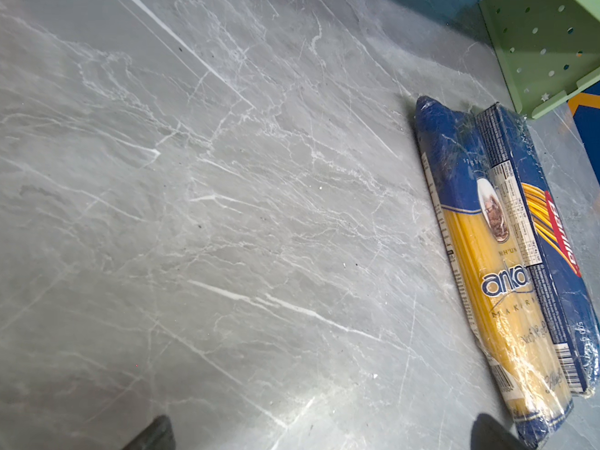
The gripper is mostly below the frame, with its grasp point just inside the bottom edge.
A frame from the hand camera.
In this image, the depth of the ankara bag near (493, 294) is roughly 245mm.
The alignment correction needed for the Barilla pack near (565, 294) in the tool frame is 224mm right and 65mm down.
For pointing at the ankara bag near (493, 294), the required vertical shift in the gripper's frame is down.
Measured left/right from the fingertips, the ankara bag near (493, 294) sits 138mm right.
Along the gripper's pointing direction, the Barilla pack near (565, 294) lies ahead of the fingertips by 172mm.
